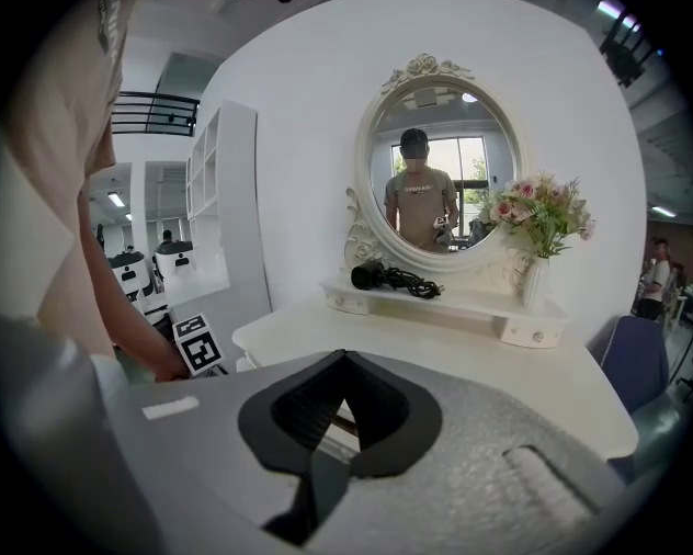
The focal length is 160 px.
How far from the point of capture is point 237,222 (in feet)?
2.690

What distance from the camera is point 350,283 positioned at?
53.7 centimetres

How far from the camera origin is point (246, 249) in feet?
2.934

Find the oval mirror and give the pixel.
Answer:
[440,160]

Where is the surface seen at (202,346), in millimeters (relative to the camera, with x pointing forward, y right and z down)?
(217, -240, 117)

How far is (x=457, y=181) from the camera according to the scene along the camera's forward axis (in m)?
0.398

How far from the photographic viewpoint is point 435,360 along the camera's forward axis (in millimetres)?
318

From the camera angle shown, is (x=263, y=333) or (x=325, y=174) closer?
(x=263, y=333)

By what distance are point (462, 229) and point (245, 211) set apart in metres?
1.060

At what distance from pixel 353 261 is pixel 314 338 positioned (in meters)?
0.306

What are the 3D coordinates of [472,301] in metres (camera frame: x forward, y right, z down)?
(0.368, 0.322, 0.063)

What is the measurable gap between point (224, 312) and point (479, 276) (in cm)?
116.9

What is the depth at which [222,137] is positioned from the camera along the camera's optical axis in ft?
2.012

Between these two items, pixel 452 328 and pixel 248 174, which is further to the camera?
pixel 248 174

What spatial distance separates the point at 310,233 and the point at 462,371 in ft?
2.330

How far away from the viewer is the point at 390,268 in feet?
1.534

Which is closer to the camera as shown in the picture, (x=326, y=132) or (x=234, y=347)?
(x=326, y=132)

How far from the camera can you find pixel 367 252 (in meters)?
0.562
